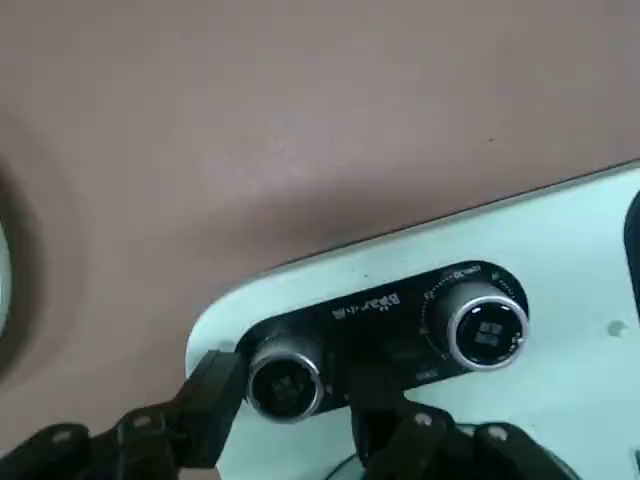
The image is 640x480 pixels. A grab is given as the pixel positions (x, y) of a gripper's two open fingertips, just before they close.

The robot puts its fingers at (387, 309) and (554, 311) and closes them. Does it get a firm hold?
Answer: Yes

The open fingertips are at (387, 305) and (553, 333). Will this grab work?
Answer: Yes

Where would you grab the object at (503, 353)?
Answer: [[425, 362], [517, 273]]

